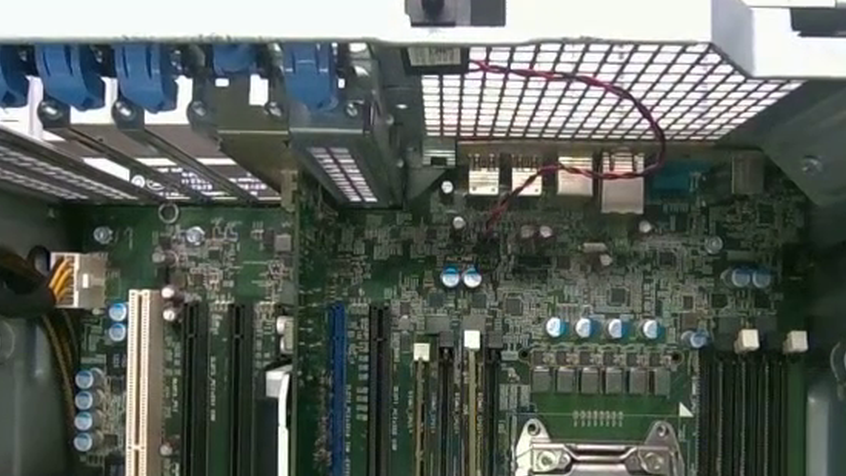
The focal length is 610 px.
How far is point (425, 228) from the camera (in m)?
0.269
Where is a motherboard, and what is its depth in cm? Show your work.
Pixel: (339, 384)
Opposite edges: (78, 432), (802, 396)
Apparent size = √((802 − 78)² + (432 − 396)²) = 725 px
Actual size ≈ 31.7 cm
Depth = focal length × actual size / apparent size = 610 × 31.7 / 725 = 26.7 cm
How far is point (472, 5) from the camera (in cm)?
11.9
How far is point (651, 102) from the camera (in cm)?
19.1
